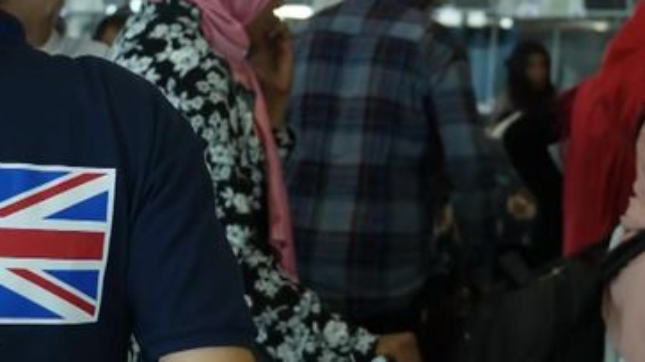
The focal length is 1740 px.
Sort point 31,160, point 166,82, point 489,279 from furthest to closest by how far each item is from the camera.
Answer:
point 489,279 > point 166,82 > point 31,160

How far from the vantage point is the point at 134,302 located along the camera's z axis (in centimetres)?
155

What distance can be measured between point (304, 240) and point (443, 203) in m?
0.39

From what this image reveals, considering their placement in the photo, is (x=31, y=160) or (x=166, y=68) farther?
(x=166, y=68)

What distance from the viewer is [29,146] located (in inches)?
58.9

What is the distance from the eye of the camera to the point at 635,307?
327 centimetres

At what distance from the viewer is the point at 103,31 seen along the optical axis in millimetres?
6464

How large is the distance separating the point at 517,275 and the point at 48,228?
74.5 inches

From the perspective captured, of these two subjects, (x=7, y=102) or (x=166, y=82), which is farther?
(x=166, y=82)

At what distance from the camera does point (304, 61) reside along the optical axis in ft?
13.2

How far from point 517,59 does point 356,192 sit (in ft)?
12.8

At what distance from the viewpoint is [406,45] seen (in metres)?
3.91

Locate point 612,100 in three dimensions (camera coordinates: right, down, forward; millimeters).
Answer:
(760, -213, 4529)

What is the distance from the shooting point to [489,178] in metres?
3.88

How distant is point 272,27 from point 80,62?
1677 mm

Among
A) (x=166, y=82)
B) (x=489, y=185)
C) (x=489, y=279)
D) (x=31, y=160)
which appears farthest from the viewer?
(x=489, y=279)

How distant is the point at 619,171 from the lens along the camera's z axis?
4.49 meters

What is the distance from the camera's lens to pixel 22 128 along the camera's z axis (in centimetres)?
150

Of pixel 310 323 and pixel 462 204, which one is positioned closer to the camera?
pixel 310 323

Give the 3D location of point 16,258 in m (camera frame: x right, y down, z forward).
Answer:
(-0.26, 0.07, 1.49)

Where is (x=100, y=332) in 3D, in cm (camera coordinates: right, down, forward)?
(-20, 13, 155)

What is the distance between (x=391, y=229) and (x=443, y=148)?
8.6 inches

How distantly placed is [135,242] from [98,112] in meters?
0.12
